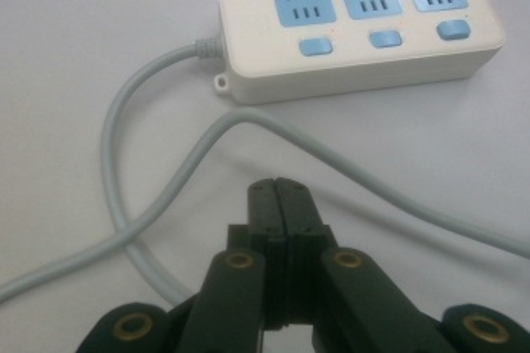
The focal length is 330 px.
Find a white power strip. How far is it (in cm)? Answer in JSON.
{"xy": [358, 52], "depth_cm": 18.7}
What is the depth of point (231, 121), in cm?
15.5
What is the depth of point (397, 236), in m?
0.18
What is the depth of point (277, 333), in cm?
16.6
